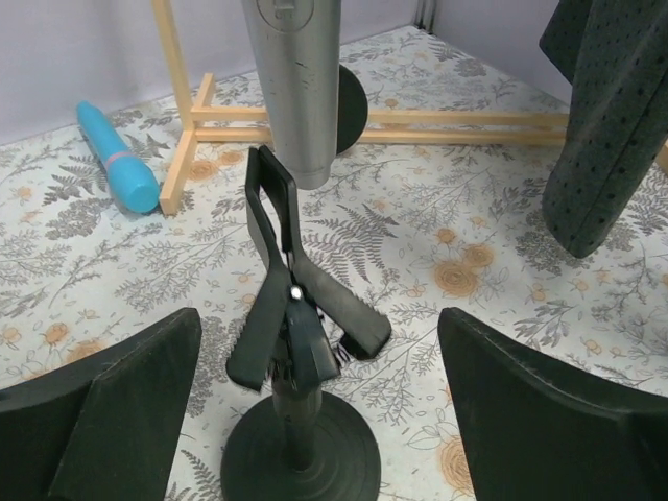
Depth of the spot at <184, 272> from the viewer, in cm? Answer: Looking through the camera, the spot at <184, 272> is about 42.3 centimeters away.
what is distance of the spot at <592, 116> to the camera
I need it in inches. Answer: From the viewpoint of this photo, the spot at <592, 116> is 15.8 inches away.
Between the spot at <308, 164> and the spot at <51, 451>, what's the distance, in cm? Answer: Measured point to point, the spot at <308, 164> and the spot at <51, 451> are 17.0 centimeters apart.
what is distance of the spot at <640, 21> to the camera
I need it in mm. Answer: The spot at <640, 21> has a depth from the camera of 369 millimeters.
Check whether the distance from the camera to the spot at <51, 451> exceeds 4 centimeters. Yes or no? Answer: yes
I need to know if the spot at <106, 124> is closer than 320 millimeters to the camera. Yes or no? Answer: no
